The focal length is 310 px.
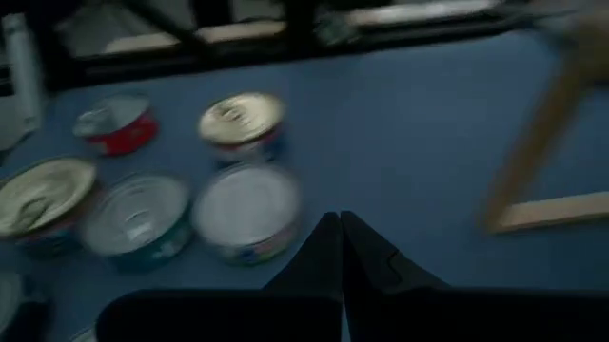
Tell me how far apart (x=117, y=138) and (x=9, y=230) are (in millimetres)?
130

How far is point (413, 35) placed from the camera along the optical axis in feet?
1.589

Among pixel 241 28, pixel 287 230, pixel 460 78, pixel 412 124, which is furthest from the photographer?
pixel 241 28

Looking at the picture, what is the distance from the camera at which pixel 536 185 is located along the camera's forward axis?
0.911 feet

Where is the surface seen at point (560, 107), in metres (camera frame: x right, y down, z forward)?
(0.140, -0.036, 0.168)

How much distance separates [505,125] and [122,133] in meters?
0.420

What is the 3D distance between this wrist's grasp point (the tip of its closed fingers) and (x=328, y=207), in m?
0.171

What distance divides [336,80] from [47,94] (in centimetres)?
41.3

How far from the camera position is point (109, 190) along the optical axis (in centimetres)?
26.6

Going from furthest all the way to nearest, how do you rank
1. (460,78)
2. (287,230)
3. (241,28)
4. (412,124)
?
1. (241,28)
2. (460,78)
3. (412,124)
4. (287,230)

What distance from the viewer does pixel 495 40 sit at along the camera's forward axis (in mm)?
467

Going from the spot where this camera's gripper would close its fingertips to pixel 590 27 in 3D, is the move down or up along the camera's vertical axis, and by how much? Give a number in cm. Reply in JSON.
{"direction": "up", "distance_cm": 8.7}

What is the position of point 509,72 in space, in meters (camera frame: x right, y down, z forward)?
(0.268, -0.134, 0.404)

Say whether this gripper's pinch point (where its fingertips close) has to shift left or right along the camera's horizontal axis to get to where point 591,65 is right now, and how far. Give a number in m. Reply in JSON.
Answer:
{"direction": "right", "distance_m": 0.127}

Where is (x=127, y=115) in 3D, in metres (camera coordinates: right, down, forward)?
(-0.205, -0.066, 0.348)

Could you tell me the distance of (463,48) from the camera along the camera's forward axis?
0.458m

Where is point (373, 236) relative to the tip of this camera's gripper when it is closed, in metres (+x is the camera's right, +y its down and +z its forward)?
(0.008, -0.001, -0.025)

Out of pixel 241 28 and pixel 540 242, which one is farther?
pixel 241 28

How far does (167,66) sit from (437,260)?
1.506 feet

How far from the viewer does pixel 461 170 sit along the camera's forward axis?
11.69 inches

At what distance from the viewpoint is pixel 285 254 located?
25.1 centimetres

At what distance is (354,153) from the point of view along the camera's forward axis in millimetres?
325

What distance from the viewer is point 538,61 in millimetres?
418

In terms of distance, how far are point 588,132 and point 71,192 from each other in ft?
1.636

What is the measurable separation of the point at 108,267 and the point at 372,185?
0.240 meters

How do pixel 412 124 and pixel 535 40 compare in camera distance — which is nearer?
pixel 412 124

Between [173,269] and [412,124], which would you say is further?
[412,124]
